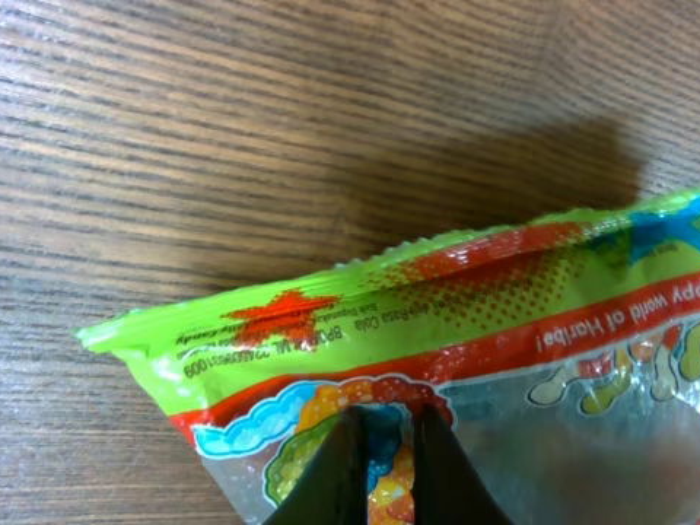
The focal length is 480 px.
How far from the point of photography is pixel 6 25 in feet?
0.273

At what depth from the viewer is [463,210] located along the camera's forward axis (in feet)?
0.357

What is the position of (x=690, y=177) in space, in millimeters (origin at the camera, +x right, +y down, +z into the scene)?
(92, -23, 119)

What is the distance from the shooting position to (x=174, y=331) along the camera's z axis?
0.318 ft

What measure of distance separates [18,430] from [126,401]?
0.071 feet

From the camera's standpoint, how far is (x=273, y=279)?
106mm

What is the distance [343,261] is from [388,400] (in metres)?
0.032

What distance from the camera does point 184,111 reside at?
9.2 centimetres

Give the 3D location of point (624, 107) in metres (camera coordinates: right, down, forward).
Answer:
(0.067, -0.038, 0.108)

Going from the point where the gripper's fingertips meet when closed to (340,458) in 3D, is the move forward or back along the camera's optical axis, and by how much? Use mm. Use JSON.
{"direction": "back", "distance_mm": 23}

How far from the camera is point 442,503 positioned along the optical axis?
5.8cm

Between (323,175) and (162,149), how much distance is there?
0.031m

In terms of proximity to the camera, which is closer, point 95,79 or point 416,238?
point 95,79

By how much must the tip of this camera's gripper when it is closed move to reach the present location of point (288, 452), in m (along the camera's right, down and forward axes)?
(-0.020, 0.005, 0.002)

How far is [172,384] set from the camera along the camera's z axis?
0.096 m

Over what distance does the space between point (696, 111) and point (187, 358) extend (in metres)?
0.134

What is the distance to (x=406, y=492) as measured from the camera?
0.311 ft

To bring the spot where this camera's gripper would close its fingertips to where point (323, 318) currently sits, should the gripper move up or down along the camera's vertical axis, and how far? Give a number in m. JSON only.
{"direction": "up", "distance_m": 0.023}

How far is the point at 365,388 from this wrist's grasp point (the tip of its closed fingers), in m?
0.010

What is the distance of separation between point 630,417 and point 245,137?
0.113 meters

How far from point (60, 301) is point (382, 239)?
67mm

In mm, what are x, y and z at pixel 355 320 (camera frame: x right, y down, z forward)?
(1, 12, 98)

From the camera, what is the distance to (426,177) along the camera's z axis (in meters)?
0.105
